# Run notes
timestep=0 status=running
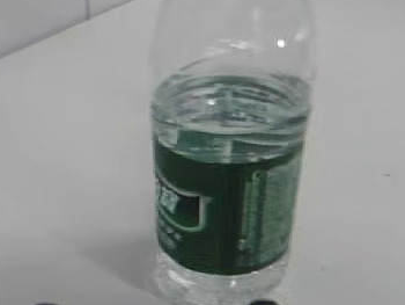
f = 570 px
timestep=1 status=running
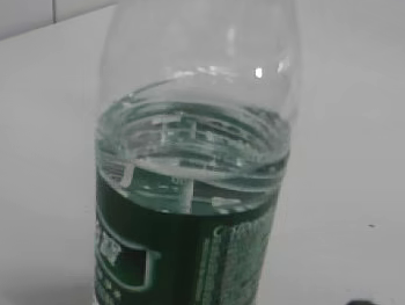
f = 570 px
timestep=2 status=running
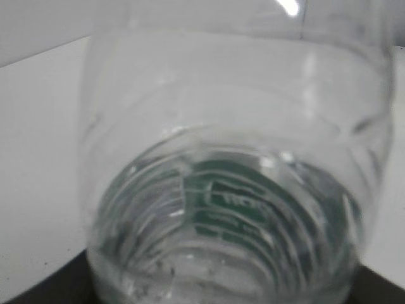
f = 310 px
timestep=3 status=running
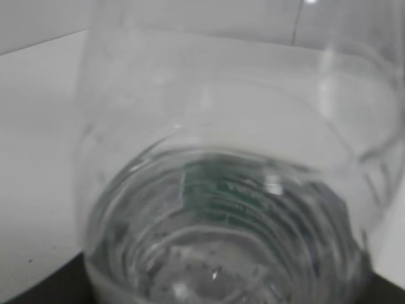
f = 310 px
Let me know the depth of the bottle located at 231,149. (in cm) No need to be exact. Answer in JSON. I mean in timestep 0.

{"result_cm": 20}

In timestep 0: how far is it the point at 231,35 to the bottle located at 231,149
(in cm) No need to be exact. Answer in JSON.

{"result_cm": 33}

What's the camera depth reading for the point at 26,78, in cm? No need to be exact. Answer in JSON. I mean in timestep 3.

{"result_cm": 36}

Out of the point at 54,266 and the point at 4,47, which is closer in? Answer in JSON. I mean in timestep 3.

{"result": "point at 54,266"}

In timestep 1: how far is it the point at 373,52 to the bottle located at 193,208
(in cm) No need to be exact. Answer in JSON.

{"result_cm": 40}

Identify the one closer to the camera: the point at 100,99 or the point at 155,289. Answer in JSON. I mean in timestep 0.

{"result": "point at 155,289"}

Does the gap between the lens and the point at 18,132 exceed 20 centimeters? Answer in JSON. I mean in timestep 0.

{"result": true}

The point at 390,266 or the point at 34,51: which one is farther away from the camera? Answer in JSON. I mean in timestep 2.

{"result": "point at 34,51"}

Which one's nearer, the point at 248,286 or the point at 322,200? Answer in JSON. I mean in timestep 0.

{"result": "point at 248,286"}

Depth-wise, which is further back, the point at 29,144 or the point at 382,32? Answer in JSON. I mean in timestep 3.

{"result": "point at 382,32"}

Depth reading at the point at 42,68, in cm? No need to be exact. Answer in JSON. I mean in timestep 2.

{"result_cm": 42}

